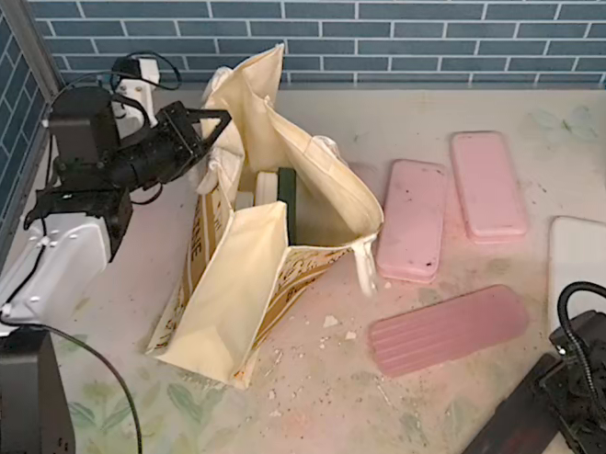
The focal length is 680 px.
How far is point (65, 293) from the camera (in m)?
0.55
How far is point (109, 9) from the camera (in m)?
1.14
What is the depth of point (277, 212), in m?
0.73
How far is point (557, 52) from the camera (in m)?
1.22
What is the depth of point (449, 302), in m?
0.96
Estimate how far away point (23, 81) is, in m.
1.19
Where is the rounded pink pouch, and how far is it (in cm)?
(450, 327), 95.0 cm
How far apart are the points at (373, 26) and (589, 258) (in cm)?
51.3
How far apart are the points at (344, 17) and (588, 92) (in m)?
0.47
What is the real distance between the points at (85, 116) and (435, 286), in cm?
55.3
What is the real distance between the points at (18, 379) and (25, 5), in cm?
84.0
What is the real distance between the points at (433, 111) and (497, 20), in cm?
19.4
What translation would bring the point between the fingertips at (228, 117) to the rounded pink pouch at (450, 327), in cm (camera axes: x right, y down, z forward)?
29.2, 29.1, 10.1
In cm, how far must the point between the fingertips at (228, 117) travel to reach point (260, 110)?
4.3
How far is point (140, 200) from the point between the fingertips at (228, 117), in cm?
15.3
